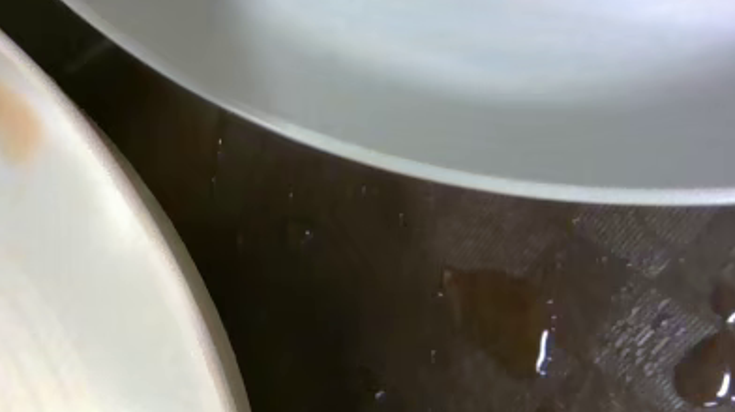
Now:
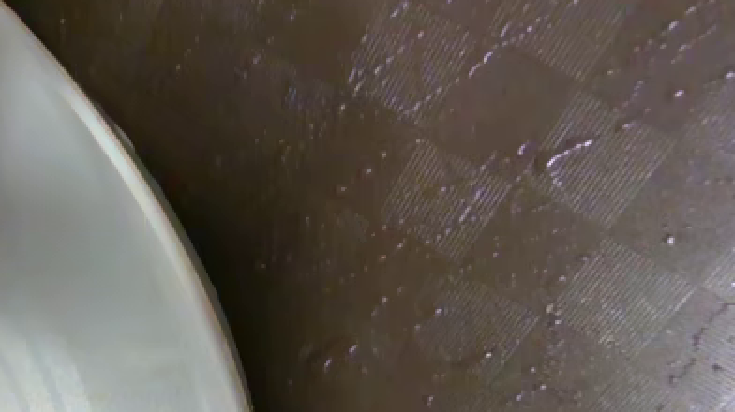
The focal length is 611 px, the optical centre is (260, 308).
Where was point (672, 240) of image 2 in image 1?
out of view
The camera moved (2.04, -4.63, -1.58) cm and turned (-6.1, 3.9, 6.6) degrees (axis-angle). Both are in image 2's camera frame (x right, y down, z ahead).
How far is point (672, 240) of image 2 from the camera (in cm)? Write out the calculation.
Same point in image 1: out of view, so can't triangulate
Depth ≈ 7.4 cm
